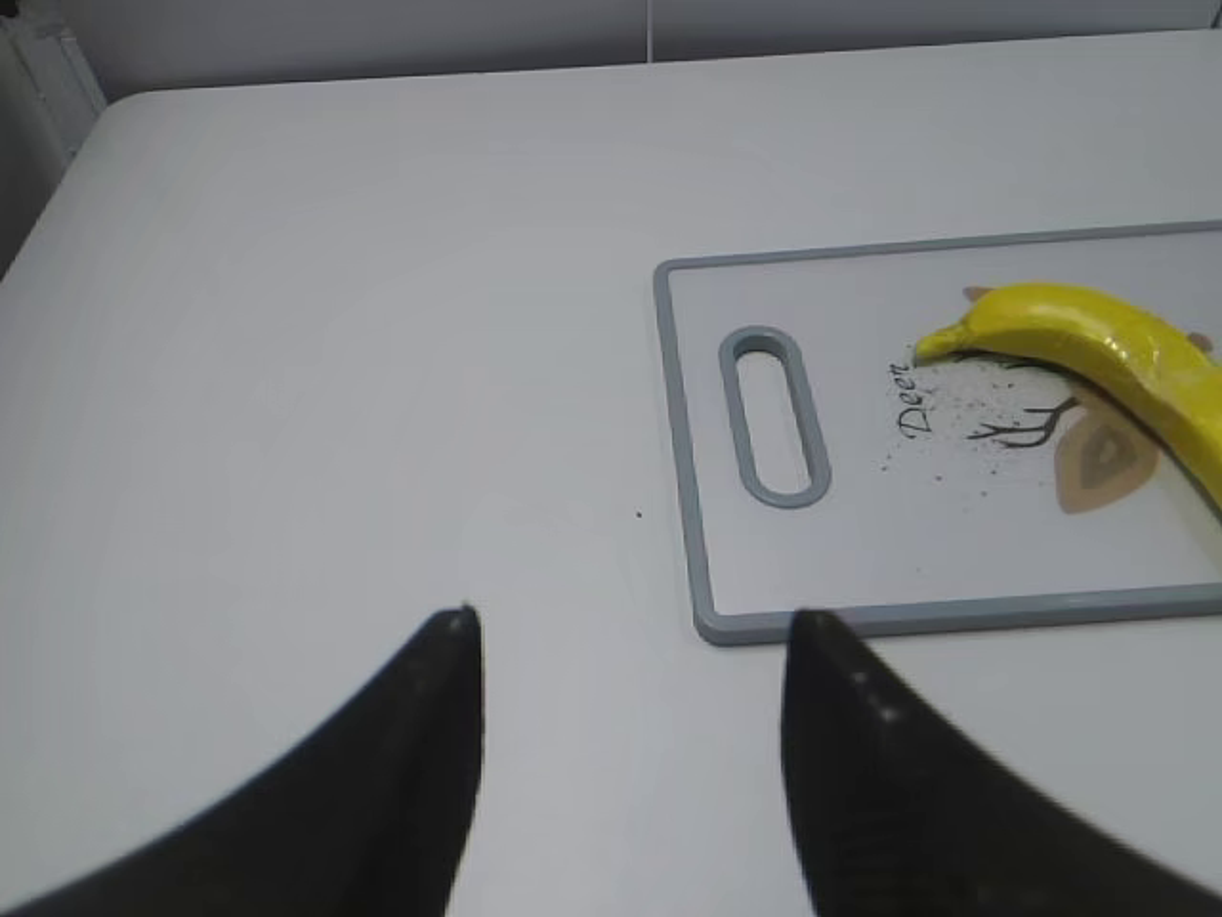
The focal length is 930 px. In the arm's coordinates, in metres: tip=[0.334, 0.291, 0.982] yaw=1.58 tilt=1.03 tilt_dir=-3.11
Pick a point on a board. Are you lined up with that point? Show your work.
Board: at (699, 478)
Where the gripper would land if it went straight down: below the picture
Offset right in the picture ≈ 0.026 m
Offset up in the picture ≈ 0.198 m
Picture right, in the arm's axes = (cos(yaw), sin(yaw)) = (cos(1.58), sin(1.58)) = (-0.009, 1.000)
Picture up, in the arm's axes = (-sin(yaw), cos(yaw)) = (-1.000, -0.009)
Move = offset right × picture right + offset up × picture up = 0.026 × (-0.009, 1.000) + 0.198 × (-1.000, -0.009) = (-0.198, 0.024) m
New position = tip + move = (0.334, 0.291) + (-0.198, 0.024) = (0.136, 0.315) m
Length of the move = √((-0.198)² + 0.024²) = 0.199 m
Lined up (within 0.02 m)? 0.199 ≥ 0.02, so no
